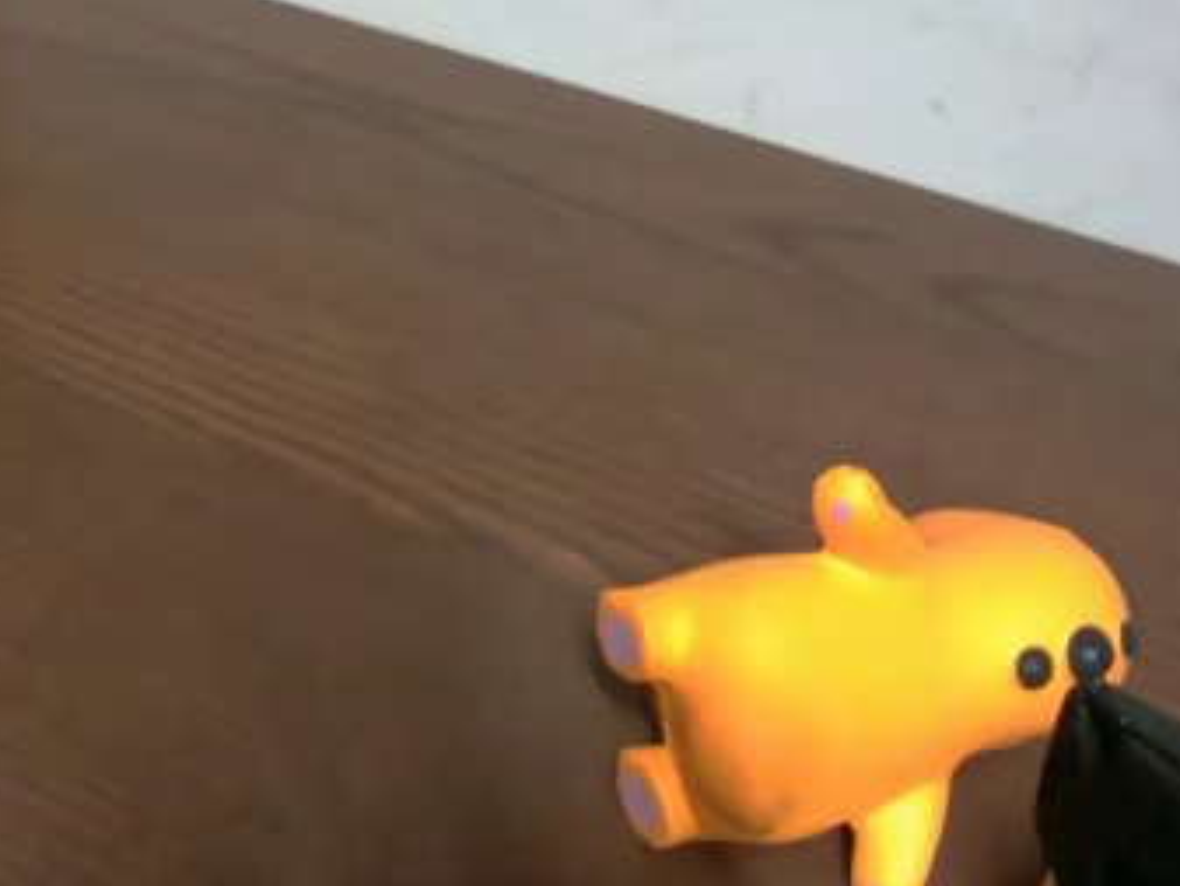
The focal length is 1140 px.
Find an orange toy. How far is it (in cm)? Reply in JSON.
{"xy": [863, 660], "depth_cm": 24.5}
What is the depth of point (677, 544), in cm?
35.3
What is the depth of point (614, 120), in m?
0.60
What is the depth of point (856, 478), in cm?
25.3
